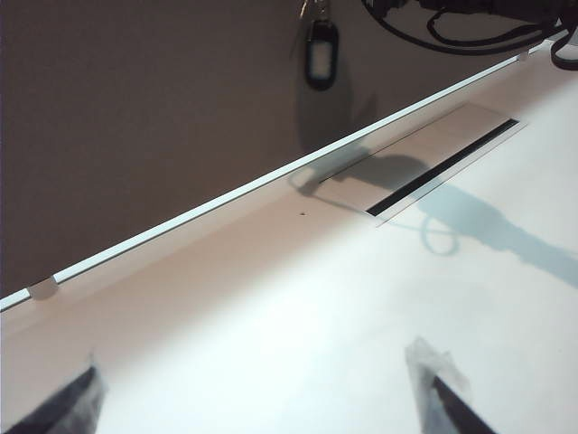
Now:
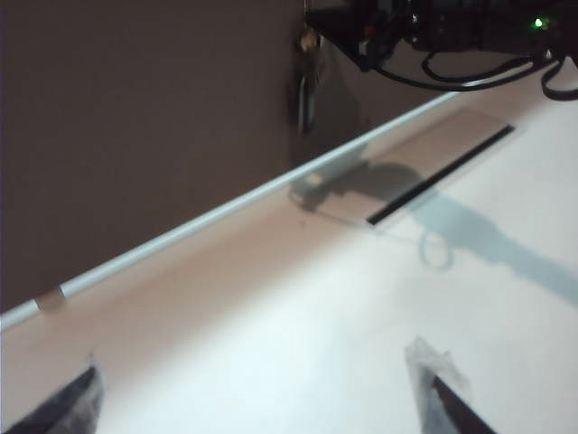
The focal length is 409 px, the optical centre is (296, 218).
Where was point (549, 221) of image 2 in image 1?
[556, 211]
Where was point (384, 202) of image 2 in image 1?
[388, 192]
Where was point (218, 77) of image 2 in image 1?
[220, 55]
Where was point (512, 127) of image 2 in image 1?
[515, 121]
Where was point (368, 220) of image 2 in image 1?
[373, 209]
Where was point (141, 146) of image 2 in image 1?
[139, 124]
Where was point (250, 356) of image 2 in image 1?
[251, 343]
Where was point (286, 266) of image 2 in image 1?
[288, 253]
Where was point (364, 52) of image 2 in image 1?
moved
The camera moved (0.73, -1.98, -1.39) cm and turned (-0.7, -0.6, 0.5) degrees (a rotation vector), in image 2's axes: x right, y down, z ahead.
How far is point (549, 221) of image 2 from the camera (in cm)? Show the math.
In image 1: (556, 211)
Lens distortion: small
With the camera's turn undone = (556, 211) rotated by (0.7, 0.6, -0.5) degrees = (562, 204)
Disparity in y = 204 - 221 = -17 px
Pixels from centre = 204 - 218 = -14 px
Depth = (focal length * move down - pixels from centre * move ahead) / disparity = (409 * (-1.98) - (-14) * (-1.39)) / (-17) = (-809.82 - 19.46) / (-17) = -829.28 / (-17) = 48.8 cm
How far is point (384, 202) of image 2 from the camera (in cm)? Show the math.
In image 1: (388, 192)
Lens distortion: small
With the camera's turn undone = (388, 192) rotated by (0.7, 0.6, -0.5) degrees = (392, 186)
Disparity in y = 186 - 202 = -16 px
Pixels from centre = 186 - 218 = -32 px
Depth = (focal length * move down - pixels from centre * move ahead) / disparity = (409 * (-1.98) - (-32) * (-1.39)) / (-16) = (-809.82 - 44.48) / (-16) = -854.3 / (-16) = 53.4 cm
